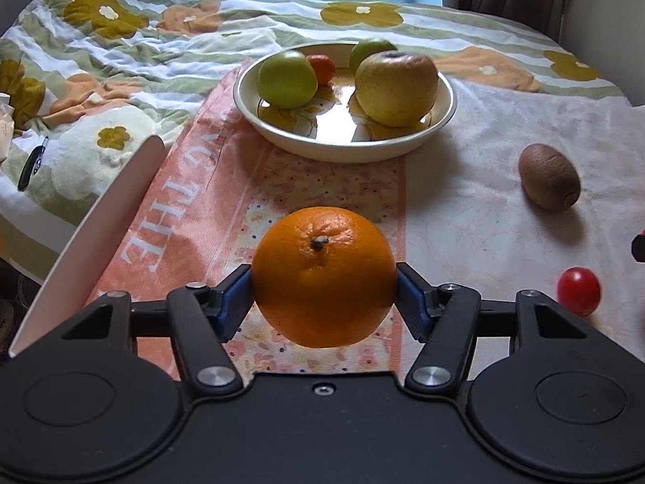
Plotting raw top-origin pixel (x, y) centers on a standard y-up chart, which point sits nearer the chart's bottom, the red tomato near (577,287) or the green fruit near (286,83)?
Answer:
the green fruit
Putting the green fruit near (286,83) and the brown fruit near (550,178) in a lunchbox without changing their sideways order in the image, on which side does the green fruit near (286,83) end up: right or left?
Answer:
left
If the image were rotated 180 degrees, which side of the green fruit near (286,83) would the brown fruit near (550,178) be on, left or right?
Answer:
left
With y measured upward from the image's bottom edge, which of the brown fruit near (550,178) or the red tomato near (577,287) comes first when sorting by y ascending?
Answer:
the red tomato
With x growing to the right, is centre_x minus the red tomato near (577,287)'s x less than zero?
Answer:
yes
